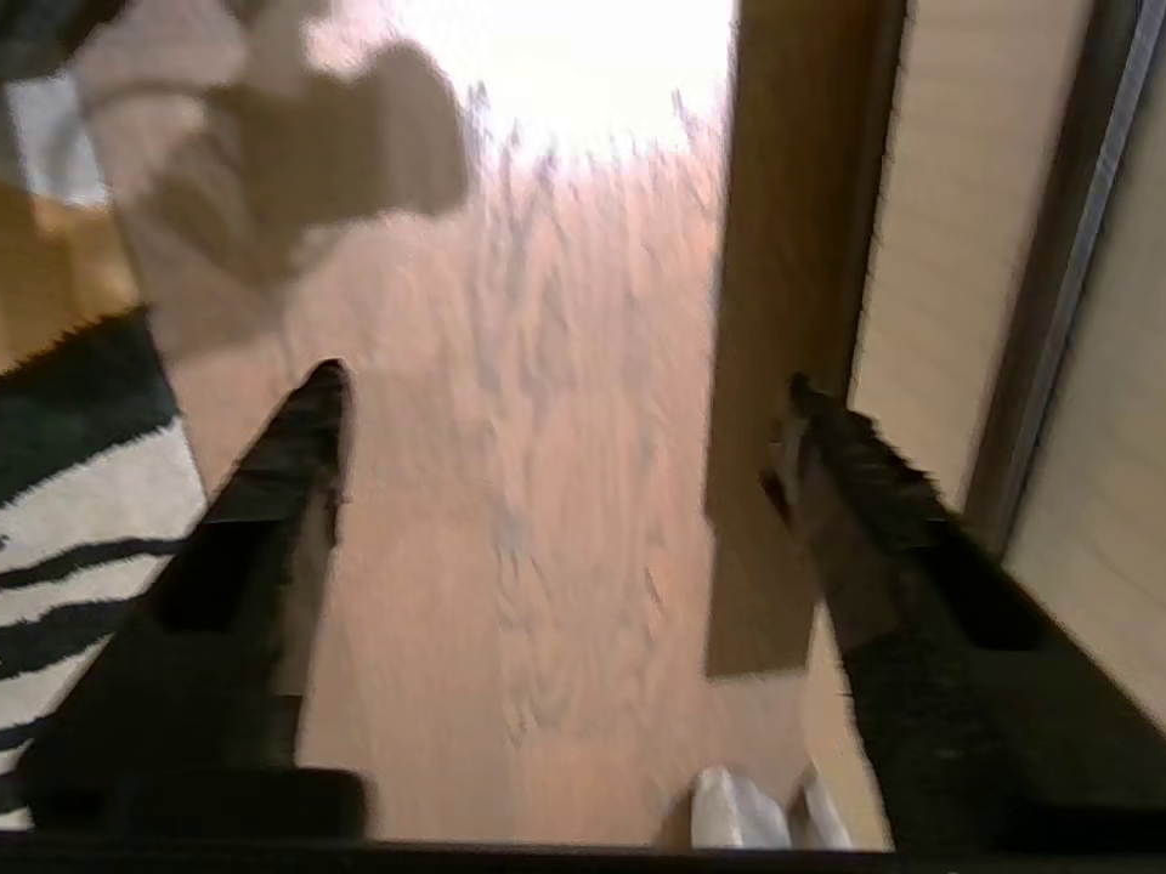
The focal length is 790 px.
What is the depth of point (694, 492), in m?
0.639
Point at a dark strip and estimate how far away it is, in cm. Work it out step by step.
Pixel: (1079, 220)
Opposite edges: (1025, 263), (1086, 280)
Size in the image = √((1086 − 1025)² + (280 − 263)²) = 63 px
True size ≈ 2.2 cm
Distance from the camera = focal length × true size / size in the image = 790 × 2.2 / 63 = 27.6 cm
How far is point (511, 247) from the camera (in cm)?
52.8
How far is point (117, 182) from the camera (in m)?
0.485
